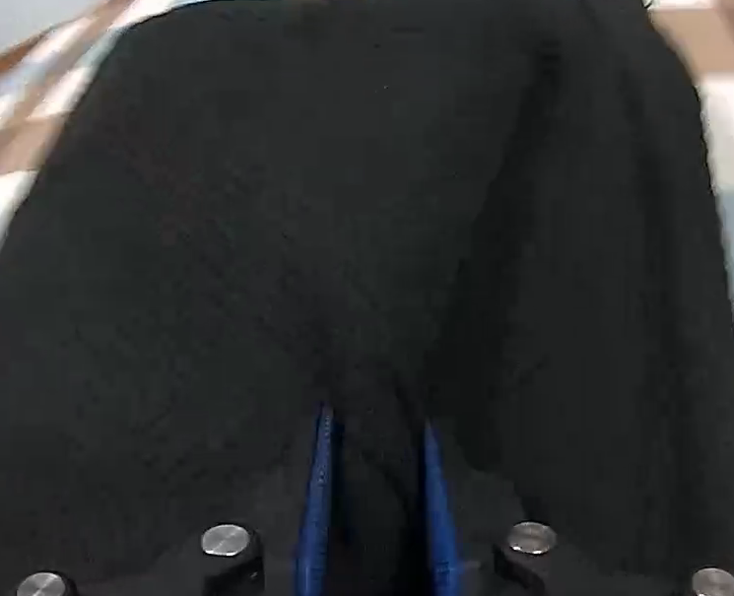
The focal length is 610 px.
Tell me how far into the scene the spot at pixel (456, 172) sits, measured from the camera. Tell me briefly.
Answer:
The camera sees the spot at pixel (456, 172) at a depth of 6.6 inches.
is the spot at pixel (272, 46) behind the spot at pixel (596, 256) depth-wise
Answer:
Yes
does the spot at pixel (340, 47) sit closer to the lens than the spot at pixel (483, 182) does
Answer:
No
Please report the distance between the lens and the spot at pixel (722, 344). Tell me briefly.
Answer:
In this image, the depth of the spot at pixel (722, 344) is roughly 5.3 inches.
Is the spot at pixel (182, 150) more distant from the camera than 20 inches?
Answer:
No
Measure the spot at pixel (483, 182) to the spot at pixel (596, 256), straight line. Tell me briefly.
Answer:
The distance from the spot at pixel (483, 182) to the spot at pixel (596, 256) is 1.5 inches.
